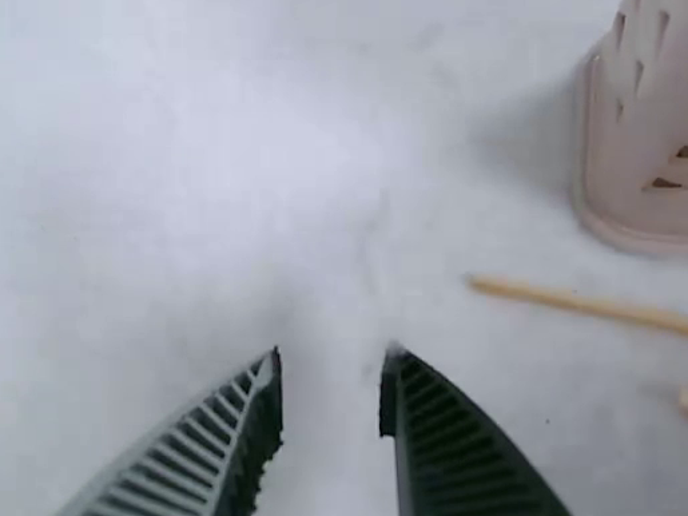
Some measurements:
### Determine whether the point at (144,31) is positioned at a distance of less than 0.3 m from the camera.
Yes.

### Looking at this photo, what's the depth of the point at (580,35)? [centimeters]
Somewhere near 19.2 cm.

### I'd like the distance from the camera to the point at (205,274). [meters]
It's 0.185 m away.

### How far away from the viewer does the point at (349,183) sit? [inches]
It's about 7.4 in away.

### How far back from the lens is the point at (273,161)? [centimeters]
Maybe 19.1 cm.

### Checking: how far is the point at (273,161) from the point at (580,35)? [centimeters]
Just about 10.2 cm.

